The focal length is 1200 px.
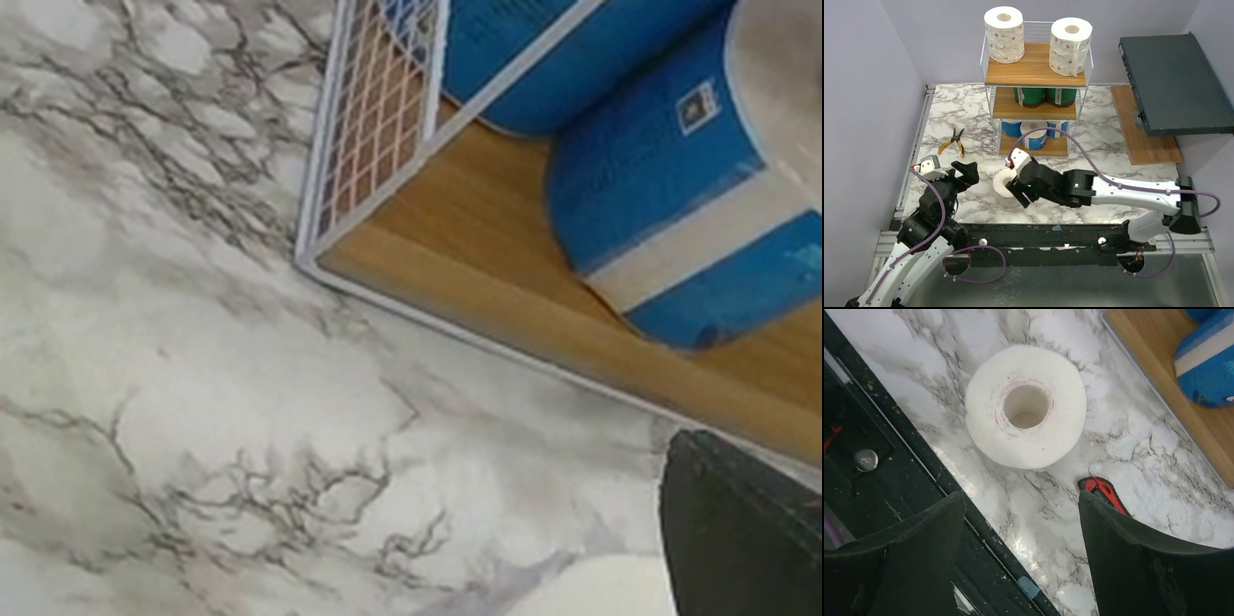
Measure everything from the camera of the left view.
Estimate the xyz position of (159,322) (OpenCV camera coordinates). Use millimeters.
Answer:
(-80, 4, 377)

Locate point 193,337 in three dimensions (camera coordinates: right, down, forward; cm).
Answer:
(-7.0, 0.9, 38.2)

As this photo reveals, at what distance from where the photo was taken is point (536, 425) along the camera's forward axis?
1.462 feet

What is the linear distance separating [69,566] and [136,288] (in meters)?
0.092

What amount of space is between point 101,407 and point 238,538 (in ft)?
0.190

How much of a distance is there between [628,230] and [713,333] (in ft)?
0.197

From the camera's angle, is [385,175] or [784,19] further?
[784,19]

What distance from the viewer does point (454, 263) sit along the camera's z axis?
0.438 meters

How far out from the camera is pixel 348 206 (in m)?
0.406

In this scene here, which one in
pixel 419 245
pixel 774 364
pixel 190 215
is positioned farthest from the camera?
pixel 774 364

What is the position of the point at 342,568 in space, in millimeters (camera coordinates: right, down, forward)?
(-22, 83, 379)

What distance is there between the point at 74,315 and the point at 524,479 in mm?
171

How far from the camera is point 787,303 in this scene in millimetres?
444

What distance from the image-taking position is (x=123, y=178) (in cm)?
39.1

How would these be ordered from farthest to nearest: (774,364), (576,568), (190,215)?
(774,364) → (190,215) → (576,568)

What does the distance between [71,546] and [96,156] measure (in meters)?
0.130

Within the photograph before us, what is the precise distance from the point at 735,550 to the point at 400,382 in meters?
0.300

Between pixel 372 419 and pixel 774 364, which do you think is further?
pixel 774 364

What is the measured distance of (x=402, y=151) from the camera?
0.377 metres

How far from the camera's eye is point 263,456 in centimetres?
38.0

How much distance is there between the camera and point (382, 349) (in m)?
0.421

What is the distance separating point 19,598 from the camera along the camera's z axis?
322mm

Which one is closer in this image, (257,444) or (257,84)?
(257,444)
